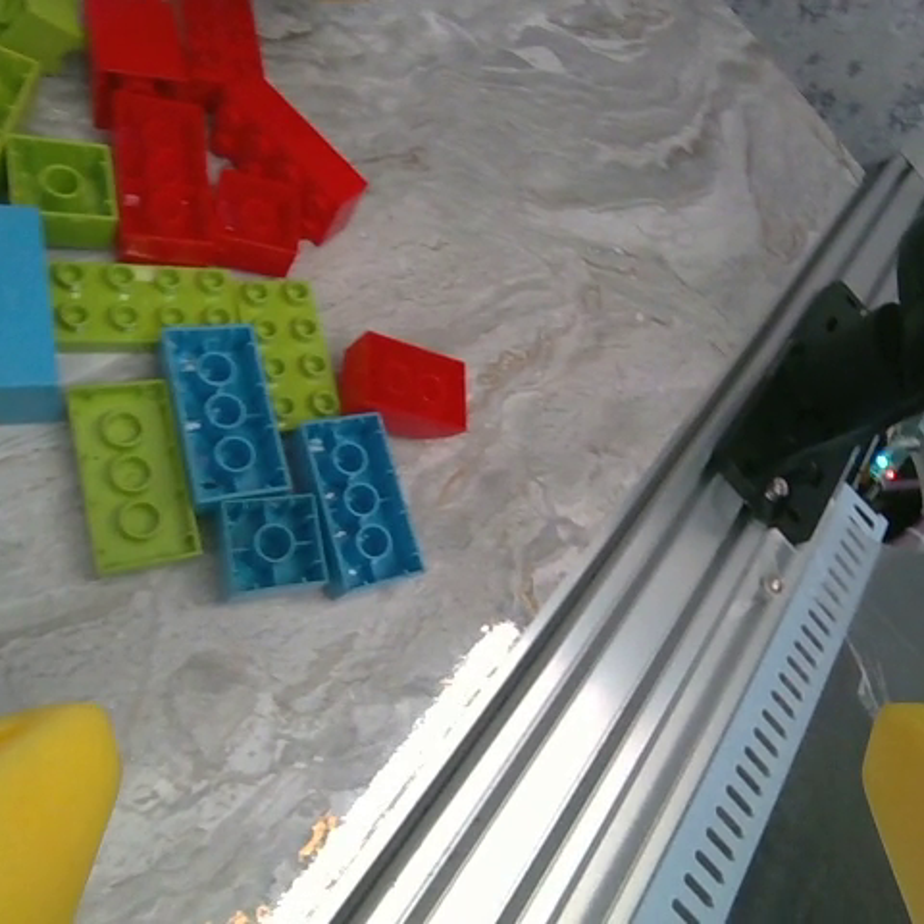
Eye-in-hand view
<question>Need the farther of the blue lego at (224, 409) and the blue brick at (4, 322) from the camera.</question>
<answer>blue lego</answer>
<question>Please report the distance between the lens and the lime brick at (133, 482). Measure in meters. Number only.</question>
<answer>0.251</answer>
